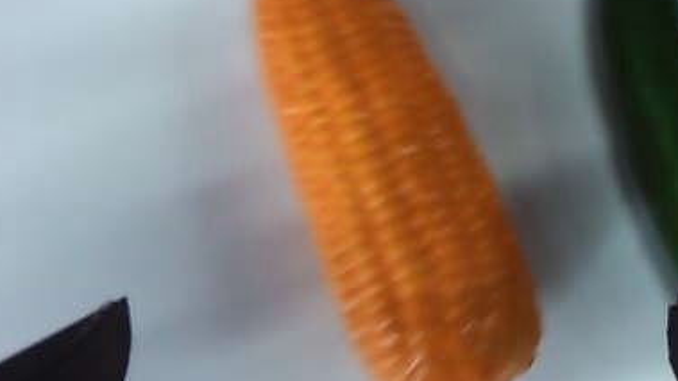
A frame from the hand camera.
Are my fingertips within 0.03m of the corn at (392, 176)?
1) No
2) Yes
1)
